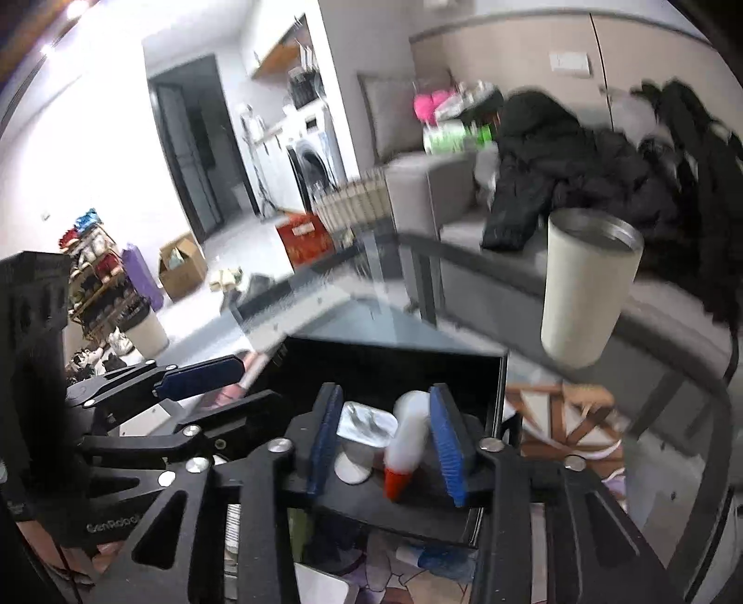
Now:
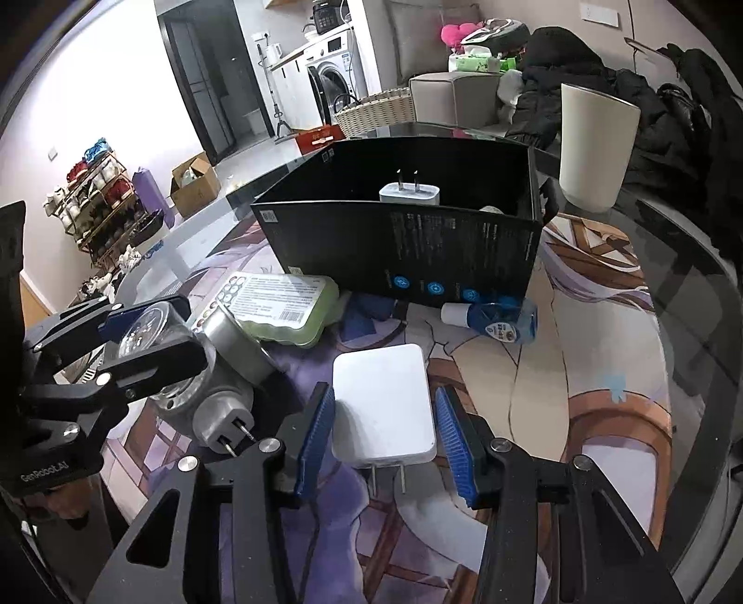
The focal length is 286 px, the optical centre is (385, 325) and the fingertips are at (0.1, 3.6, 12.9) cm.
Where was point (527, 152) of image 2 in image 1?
[499, 362]
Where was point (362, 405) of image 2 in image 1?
out of view
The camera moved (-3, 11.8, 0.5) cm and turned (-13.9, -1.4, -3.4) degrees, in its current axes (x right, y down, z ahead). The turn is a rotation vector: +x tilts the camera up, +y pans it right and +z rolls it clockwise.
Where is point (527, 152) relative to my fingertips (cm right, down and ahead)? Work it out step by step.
Match in image 1: (499, 362)
Lens distortion: too large to triangulate
Estimated depth ≈ 16.1 cm
Right of the camera ≈ 10.4 cm
Down from the camera ≈ -12.6 cm
From the fingertips = (right, down, depth) - fingertips = (10.4, -12.6, 16.1) - (0.1, 3.6, 12.9) = (10.3, -16.2, 3.2) cm
Between the fingers? no
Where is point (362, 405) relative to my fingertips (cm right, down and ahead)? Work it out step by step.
Match in image 1: out of view, so can't triangulate
Estimated depth ≈ 12.2 cm
Right of the camera = (x - centre x) × depth / focal length = (362 - 385) × 12.2 / 286 = -1.0 cm
Down from the camera = (y - centre y) × depth / focal length = (405 - 325) × 12.2 / 286 = 3.4 cm
From the fingertips = (right, down, depth) - fingertips = (-1.0, 3.4, 12.2) - (0.1, 3.6, 12.9) = (-1.1, -0.2, -0.7) cm
Between the fingers? yes
